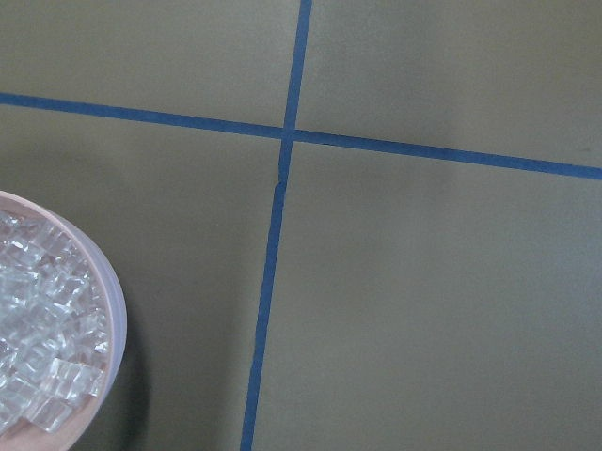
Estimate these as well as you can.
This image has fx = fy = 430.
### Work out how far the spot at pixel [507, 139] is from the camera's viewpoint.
0.379 m.

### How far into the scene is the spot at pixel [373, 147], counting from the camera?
0.380 m.

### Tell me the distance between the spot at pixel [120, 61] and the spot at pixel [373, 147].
0.236 m.

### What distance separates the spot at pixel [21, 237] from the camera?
0.330 m.

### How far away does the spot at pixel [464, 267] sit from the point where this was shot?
0.378 m.

